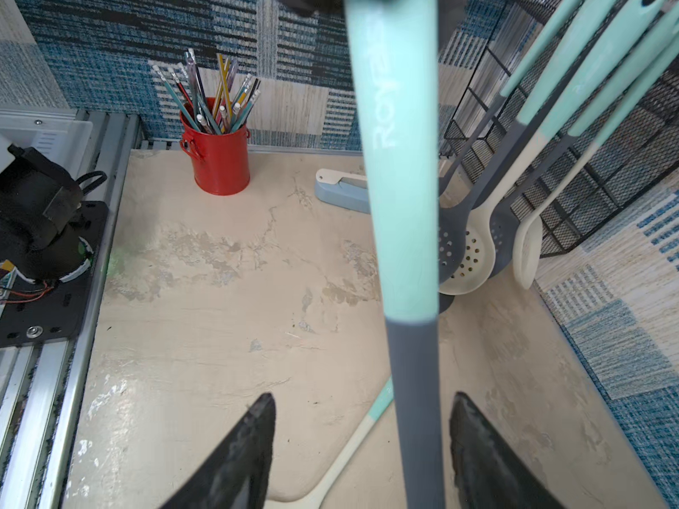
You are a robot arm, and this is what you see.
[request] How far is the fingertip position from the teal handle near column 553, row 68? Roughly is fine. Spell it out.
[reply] Twenty-nine centimetres.
